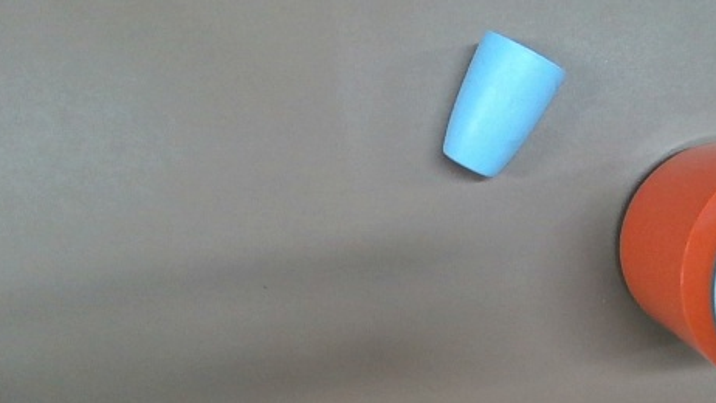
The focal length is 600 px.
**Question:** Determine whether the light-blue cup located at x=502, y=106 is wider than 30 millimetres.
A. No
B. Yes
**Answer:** B

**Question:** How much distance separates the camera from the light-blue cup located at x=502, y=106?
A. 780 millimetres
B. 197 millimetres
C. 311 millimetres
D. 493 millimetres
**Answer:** D

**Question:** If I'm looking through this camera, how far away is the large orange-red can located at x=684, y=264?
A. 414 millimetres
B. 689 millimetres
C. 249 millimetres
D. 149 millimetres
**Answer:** A

